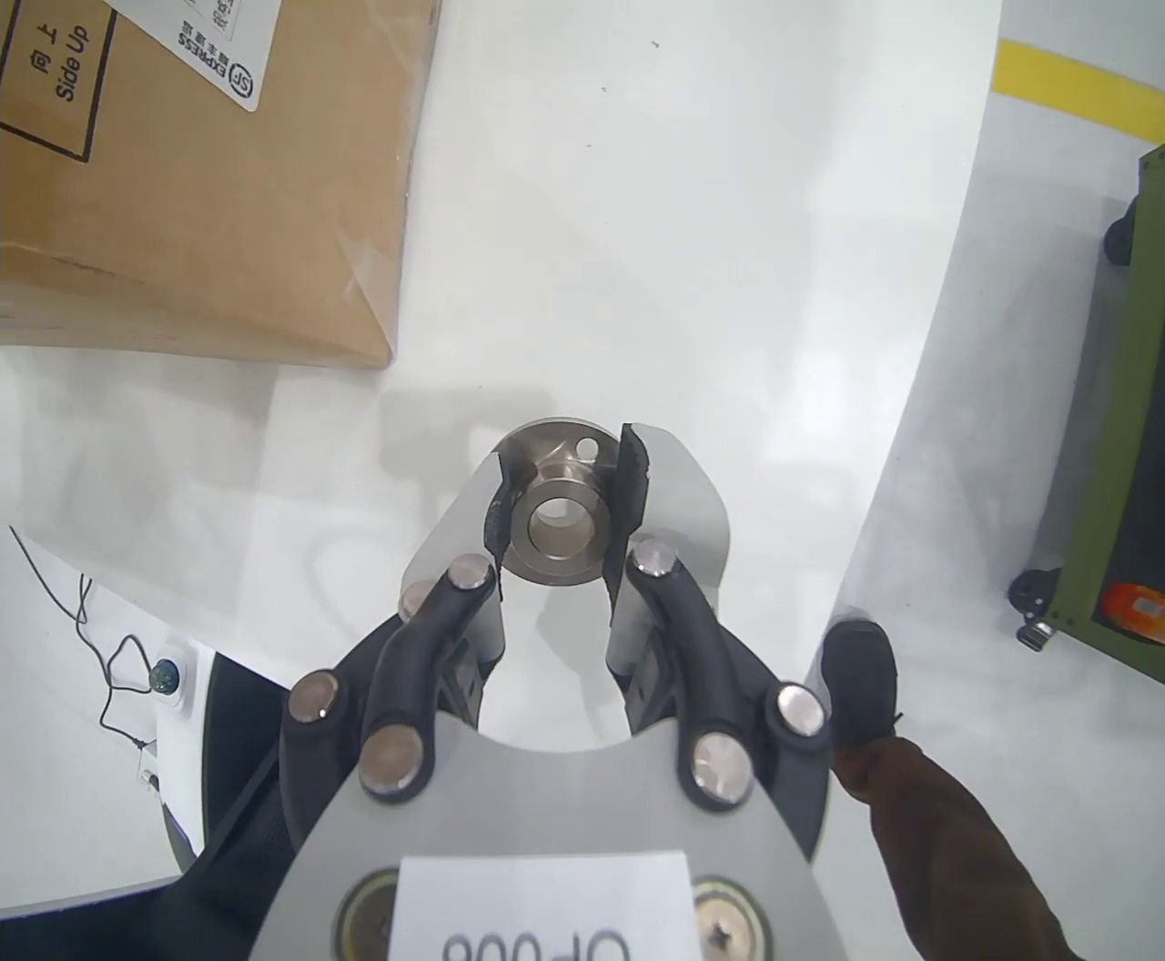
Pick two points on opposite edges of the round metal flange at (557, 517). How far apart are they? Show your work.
Actual size ≈ 4.7 cm
Edges: (557, 419), (557, 585)
Apparent size = 585 - 419 = 166 px
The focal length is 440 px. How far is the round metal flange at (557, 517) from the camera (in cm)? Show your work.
Distance = focal length * actual size / apparent size = 440 * 4.7 / 166 = 12.5 cm
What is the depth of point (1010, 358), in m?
0.650
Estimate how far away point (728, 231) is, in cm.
14.9
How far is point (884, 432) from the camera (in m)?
0.143
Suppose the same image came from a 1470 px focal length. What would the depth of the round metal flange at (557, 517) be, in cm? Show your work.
Distance = focal length * actual size / apparent size = 1470 * 4.7 / 166 = 41.6 cm
